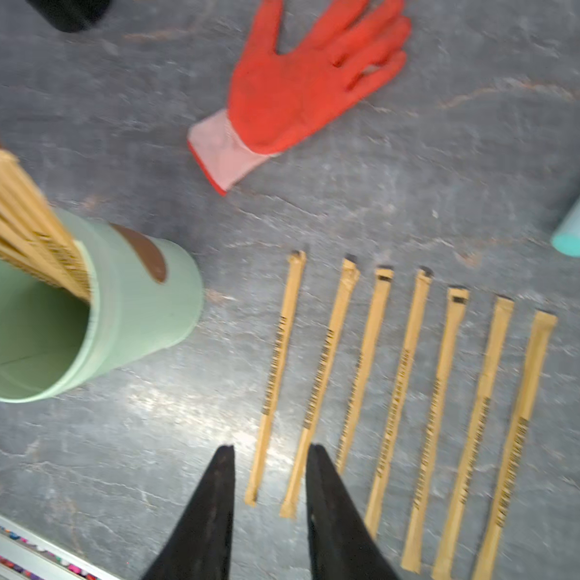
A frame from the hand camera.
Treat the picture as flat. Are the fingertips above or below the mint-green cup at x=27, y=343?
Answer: Below
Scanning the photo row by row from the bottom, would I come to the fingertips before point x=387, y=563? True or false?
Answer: False
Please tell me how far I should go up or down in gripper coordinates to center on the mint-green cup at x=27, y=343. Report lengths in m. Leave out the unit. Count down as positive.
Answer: 0.053
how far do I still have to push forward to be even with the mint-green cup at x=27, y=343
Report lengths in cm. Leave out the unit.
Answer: 12.6
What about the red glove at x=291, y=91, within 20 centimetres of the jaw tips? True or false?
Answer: False
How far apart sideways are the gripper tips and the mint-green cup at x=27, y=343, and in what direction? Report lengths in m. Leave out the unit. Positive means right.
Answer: -0.173
